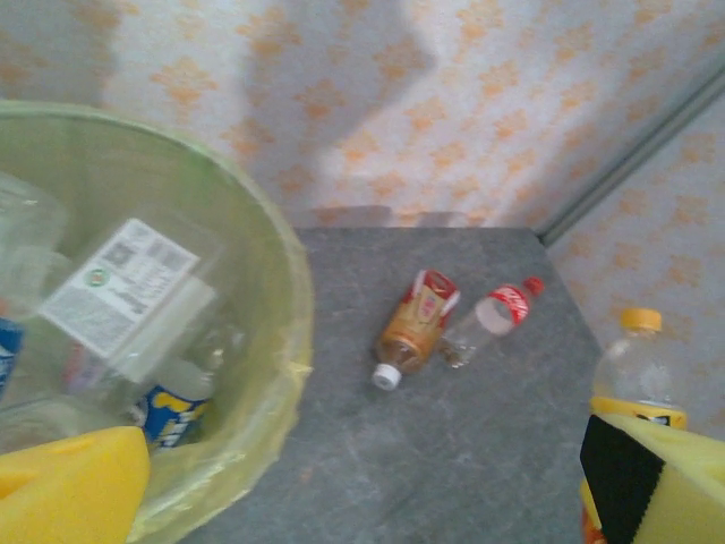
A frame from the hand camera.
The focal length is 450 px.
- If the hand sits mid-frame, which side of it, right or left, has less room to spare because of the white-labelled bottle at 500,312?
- right
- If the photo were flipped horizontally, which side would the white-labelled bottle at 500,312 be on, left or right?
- left
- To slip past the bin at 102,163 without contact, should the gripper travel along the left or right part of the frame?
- right
